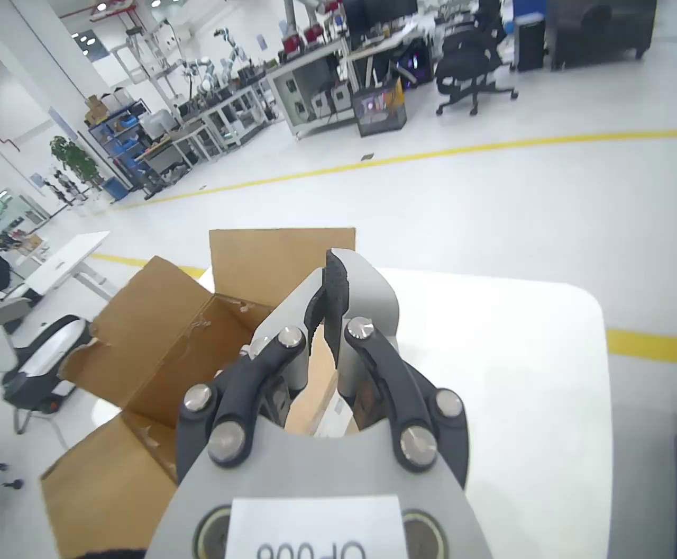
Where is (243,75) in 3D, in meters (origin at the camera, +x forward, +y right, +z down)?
(4.864, -1.661, -3.845)

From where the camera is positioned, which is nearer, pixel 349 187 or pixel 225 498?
pixel 225 498

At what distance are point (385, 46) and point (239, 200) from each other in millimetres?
2181

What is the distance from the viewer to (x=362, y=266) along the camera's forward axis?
0.110 meters

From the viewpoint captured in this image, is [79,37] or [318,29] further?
[79,37]

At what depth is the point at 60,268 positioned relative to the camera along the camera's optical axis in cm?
165.3

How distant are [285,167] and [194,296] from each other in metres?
2.924

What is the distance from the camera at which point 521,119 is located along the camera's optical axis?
1.901 metres

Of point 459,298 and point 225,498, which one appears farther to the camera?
point 459,298

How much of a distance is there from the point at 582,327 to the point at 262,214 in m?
2.436

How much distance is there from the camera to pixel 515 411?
1.035 feet

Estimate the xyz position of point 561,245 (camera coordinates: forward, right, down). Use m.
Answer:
(1.089, 1.072, -0.114)

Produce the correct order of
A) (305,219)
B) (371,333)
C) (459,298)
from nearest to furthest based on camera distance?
(371,333) → (459,298) → (305,219)

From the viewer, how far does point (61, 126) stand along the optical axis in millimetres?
4810

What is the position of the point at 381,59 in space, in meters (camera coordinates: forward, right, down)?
(2.687, 0.595, -2.324)

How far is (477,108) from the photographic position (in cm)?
219.6

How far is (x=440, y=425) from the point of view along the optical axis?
0.216 ft

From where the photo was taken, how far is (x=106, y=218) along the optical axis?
496.1 centimetres

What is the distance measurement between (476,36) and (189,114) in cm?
505.8

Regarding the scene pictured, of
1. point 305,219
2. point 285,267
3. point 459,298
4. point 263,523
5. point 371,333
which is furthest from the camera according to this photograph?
point 305,219

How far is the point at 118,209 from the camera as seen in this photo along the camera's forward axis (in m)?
5.154

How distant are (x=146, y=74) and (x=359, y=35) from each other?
4.715 metres

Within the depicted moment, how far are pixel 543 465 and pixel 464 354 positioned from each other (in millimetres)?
160
